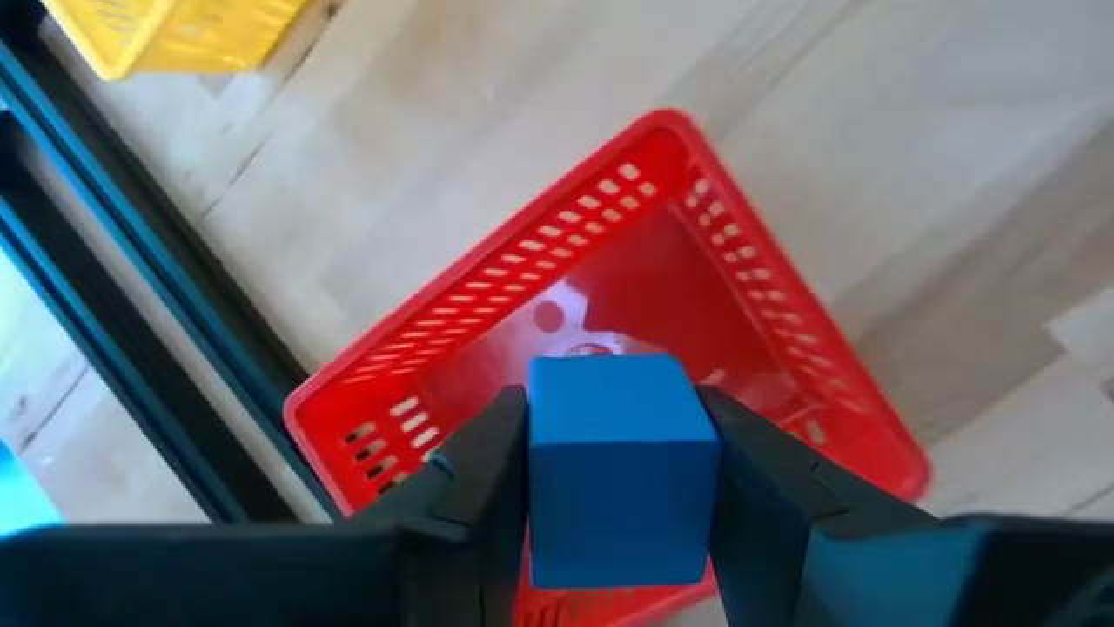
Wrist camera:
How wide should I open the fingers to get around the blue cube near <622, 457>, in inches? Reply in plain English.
In reality, the blue cube near <622, 457> is 1.1in wide.

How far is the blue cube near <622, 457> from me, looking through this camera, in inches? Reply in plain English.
Measured from the camera, the blue cube near <622, 457> is 3.2in away.

